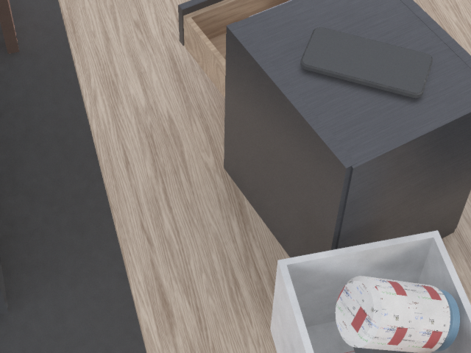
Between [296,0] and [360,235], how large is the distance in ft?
1.02

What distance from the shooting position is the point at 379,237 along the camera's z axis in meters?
1.18

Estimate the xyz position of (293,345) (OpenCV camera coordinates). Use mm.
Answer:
(67, 197, 1067)

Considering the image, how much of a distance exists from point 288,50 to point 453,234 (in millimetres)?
391

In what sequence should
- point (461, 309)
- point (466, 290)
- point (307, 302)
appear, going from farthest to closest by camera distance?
point (466, 290) > point (307, 302) > point (461, 309)

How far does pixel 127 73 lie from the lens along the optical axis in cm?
148.6

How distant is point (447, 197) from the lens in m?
1.21

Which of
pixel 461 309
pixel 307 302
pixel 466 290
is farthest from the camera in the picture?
pixel 466 290

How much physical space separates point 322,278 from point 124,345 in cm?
88.1

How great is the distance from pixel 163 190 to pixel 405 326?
1.581ft

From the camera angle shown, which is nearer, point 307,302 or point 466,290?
point 307,302

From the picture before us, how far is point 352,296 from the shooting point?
1.00 metres

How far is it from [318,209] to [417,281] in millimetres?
172

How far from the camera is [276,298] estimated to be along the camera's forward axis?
1126 mm

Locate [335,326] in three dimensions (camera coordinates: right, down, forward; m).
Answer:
(0.133, 0.199, 1.209)

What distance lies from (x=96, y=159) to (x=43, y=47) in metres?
0.42

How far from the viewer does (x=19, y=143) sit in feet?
7.29

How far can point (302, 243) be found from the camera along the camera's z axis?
3.985 feet

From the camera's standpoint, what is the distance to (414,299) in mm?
1001

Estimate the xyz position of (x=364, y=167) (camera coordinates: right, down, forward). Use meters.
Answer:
(0.144, -0.010, 1.022)

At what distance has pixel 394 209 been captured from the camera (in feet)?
3.75

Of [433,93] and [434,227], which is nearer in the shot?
[433,93]
